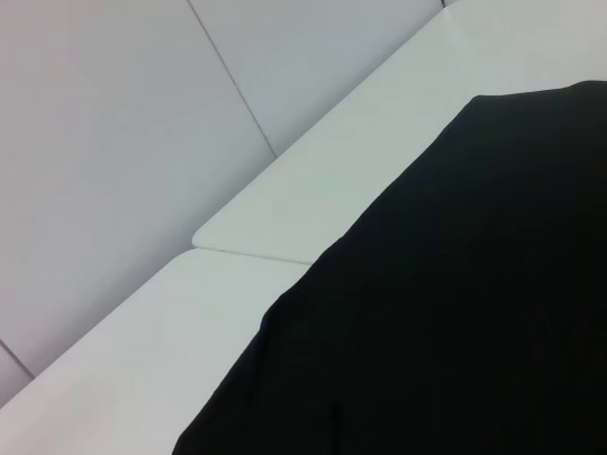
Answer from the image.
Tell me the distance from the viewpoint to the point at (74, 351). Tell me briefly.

The point at (74, 351) sits about 704 millimetres away.

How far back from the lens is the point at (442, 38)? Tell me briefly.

Maybe 945 millimetres.

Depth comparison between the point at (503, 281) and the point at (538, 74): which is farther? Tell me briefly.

The point at (538, 74), it's more distant.

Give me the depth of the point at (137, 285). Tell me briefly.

Looks like 792 millimetres.

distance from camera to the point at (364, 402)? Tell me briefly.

I'd say 433 millimetres.

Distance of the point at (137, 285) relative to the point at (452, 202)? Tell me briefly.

I'd say 394 millimetres.

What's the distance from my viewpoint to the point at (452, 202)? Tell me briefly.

Roughly 577 millimetres.

